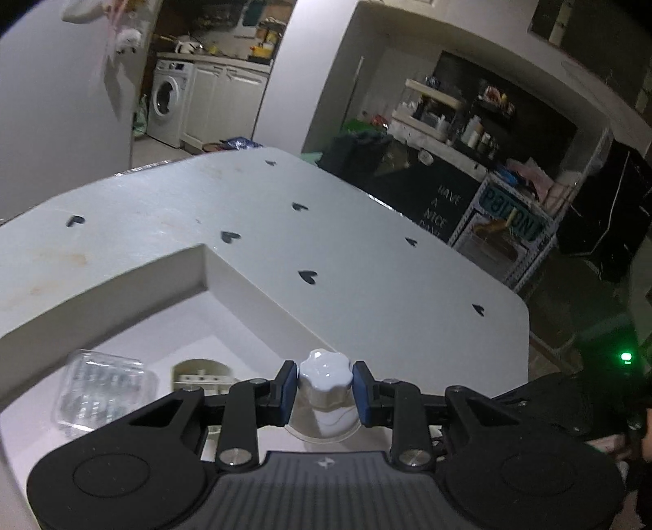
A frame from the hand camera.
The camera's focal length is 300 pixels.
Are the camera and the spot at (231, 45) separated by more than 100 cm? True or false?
true
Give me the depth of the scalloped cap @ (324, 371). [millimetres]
Roughly 134 mm from the viewpoint.
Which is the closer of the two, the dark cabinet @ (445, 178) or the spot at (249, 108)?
Pretty sure it's the dark cabinet @ (445, 178).
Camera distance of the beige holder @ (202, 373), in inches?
I'd estimate 8.1 in.
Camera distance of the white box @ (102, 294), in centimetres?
I'd estimate 19.3 cm.
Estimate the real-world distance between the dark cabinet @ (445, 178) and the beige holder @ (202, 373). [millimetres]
roughly 1531 mm
